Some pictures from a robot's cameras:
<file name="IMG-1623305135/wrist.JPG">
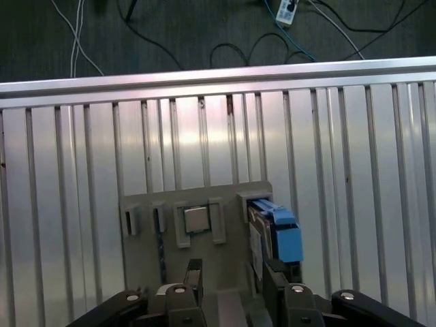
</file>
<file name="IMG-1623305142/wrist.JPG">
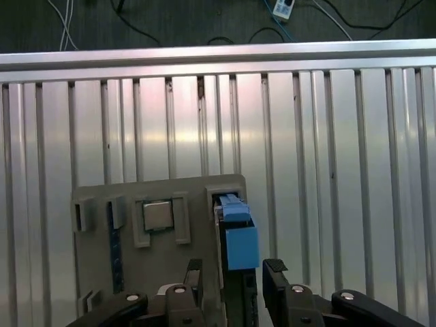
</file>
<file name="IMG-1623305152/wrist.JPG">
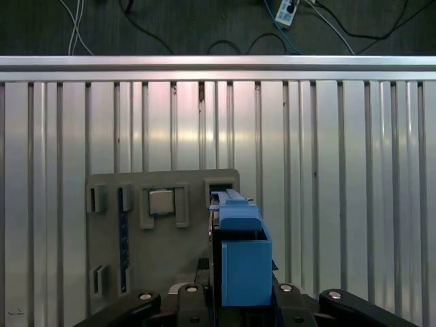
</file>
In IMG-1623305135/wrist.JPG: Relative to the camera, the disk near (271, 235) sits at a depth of 0.221 m.
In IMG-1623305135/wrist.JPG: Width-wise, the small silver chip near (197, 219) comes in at 0.032 m.
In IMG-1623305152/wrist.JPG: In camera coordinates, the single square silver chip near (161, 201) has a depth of 0.361 m.
